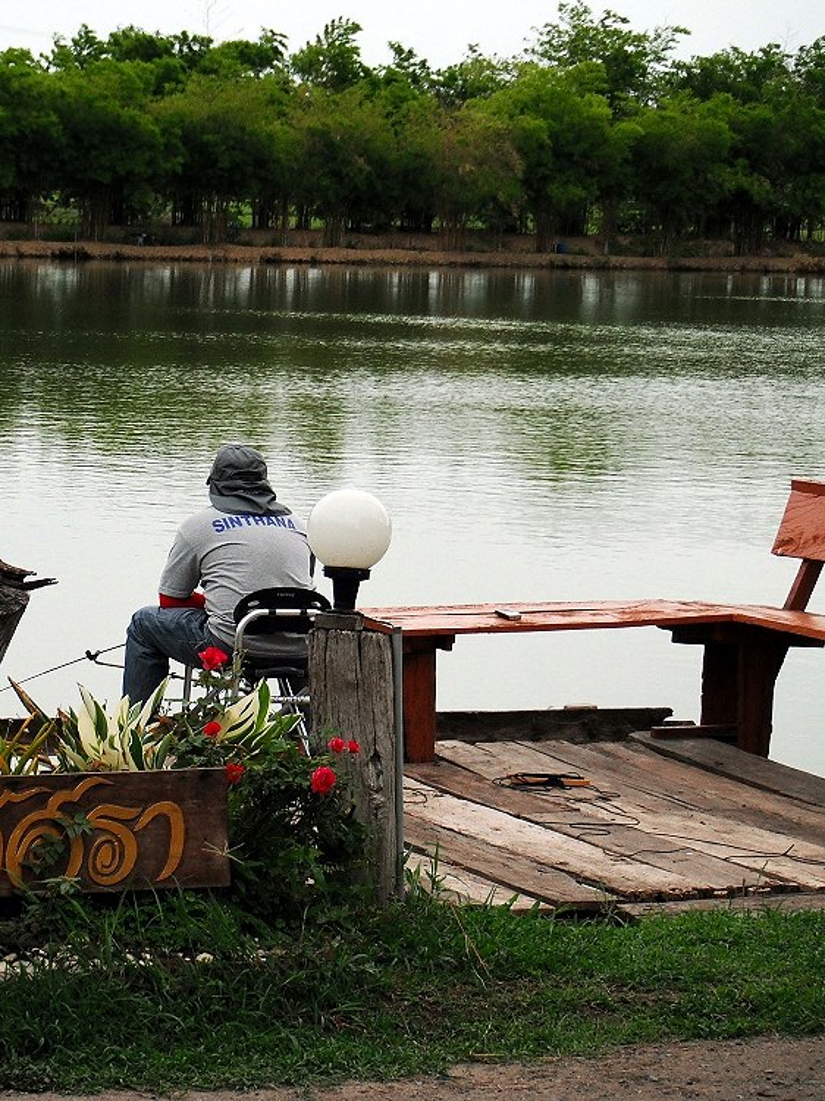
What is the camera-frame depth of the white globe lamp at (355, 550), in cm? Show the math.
Edge pixels: (349, 487), (349, 612)
Real span across the view ≈ 36.1 cm
Span in pixels = 612 − 487 = 125 px
Focal length ≈ 1860 px
Depth = focal length × real span / span in pixels = 1860 × 36.1 / 125 = 537.2 cm
